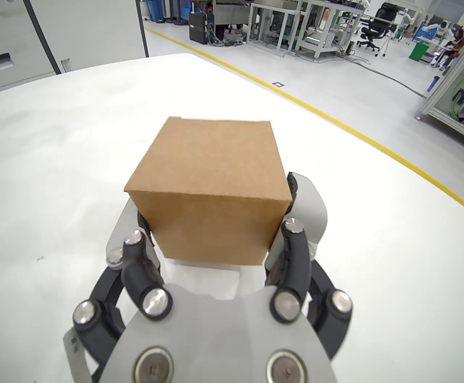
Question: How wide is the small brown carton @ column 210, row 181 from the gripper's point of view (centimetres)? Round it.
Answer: 8 centimetres

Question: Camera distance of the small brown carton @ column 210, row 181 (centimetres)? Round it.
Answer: 8 centimetres

